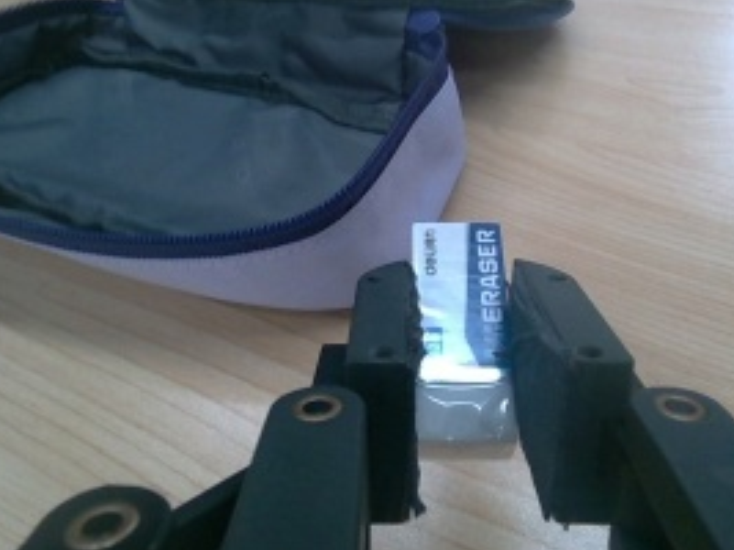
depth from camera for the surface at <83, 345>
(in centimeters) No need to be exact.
19 centimeters
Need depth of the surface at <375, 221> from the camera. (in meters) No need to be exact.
0.16 meters
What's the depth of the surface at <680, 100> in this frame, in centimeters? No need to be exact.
22 centimeters
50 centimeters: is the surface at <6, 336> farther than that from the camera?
no
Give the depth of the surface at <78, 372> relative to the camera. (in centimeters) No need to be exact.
18 centimeters
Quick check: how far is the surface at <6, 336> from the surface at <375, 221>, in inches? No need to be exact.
5 inches
